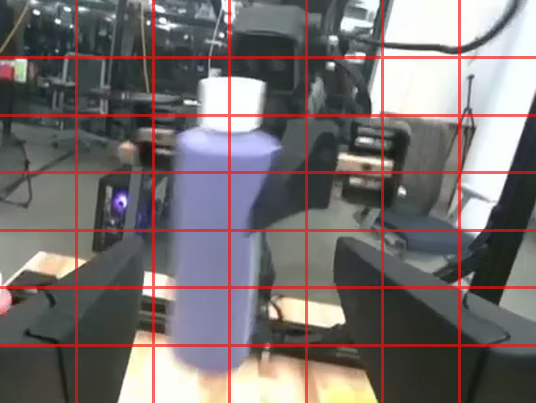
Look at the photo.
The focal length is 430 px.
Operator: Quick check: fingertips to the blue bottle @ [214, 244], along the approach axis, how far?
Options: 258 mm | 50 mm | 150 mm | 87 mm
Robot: 87 mm
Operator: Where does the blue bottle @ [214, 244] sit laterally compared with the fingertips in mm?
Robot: 8 mm to the left
